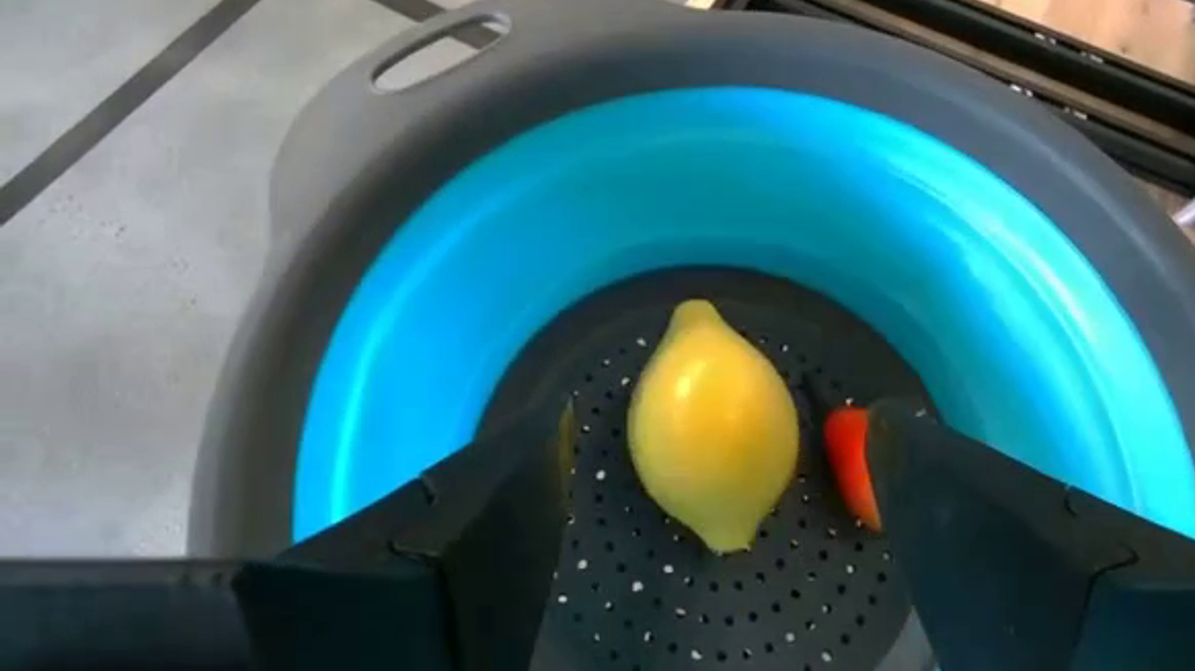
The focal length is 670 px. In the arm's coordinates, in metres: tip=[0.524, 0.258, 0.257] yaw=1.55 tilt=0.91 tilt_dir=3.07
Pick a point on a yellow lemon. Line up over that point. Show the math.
Yellow lemon: at (711, 427)
Going straight down, the gripper lands at: (688, 536)
Offset right in the picture ≈ 0.004 m
Offset up in the picture ≈ 0.019 m
Picture right, in the arm's axes = (cos(yaw), sin(yaw)) = (cos(1.55), sin(1.55)) = (0.021, 1.000)
Picture up, in the arm's axes = (-sin(yaw), cos(yaw)) = (-1.000, 0.021)
Move = offset right × picture right + offset up × picture up = 0.004 × (0.021, 1.000) + 0.019 × (-1.000, 0.021) = (-0.019, 0.004) m
Goal = tip + move = (0.524, 0.258) + (-0.019, 0.004) = (0.505, 0.262) m
Distance to move = √((-0.019)² + 0.004²) = 0.019 m
Lined up before moving (within 0.02 m)? 0.019 < 0.02, so yes
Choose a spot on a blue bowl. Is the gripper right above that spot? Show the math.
Blue bowl: at (413, 339)
Going straight down, the gripper lands at: (688, 536)
Offset right in the picture ≈ -0.066 m
Offset up in the picture ≈ 0.037 m
Picture right, in the arm's axes = (cos(yaw), sin(yaw)) = (cos(1.55), sin(1.55)) = (0.021, 1.000)
Picture up, in the arm's axes = (-sin(yaw), cos(yaw)) = (-1.000, 0.021)
Move = offset right × picture right + offset up × picture up = -0.066 × (0.021, 1.000) + 0.037 × (-1.000, 0.021) = (-0.038, -0.065) m
Goal = tip + move = (0.524, 0.258) + (-0.038, -0.065) = (0.486, 0.193) m
Distance to move = √((-0.038)² + (-0.065)²) = 0.075 m
Lined up (within 0.02 m)? 0.075 ≥ 0.02, so no
